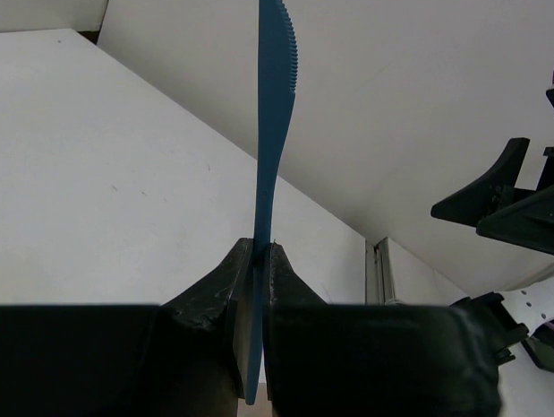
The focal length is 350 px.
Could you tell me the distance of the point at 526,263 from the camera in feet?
2.413

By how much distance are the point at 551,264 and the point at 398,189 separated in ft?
1.178

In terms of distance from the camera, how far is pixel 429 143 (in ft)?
2.159

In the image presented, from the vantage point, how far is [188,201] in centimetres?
49.5

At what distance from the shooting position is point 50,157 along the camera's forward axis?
1.342 feet

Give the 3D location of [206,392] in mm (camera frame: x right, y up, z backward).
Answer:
(-12, -32, -60)

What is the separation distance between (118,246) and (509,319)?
49.0cm

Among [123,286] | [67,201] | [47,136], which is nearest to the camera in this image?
[123,286]

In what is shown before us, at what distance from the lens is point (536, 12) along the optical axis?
0.533m

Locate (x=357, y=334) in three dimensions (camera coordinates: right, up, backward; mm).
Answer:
(8, -12, -33)

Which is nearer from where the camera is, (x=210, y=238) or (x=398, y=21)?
(x=210, y=238)

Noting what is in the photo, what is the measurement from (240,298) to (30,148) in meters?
0.428

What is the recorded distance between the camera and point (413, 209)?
2.393 ft

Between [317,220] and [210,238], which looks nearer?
[210,238]

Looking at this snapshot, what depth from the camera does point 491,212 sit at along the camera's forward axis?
1.179 feet

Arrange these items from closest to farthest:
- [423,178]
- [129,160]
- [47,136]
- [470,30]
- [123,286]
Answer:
[123,286] < [47,136] < [129,160] < [470,30] < [423,178]

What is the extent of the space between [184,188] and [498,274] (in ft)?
2.264

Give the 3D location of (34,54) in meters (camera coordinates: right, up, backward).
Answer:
(-0.368, 0.234, -0.527)

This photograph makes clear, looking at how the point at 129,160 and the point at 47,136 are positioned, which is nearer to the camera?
the point at 47,136

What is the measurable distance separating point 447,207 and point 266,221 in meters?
0.280

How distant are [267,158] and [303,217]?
0.515 metres

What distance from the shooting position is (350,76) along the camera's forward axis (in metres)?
0.633

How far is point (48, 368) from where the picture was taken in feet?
0.100
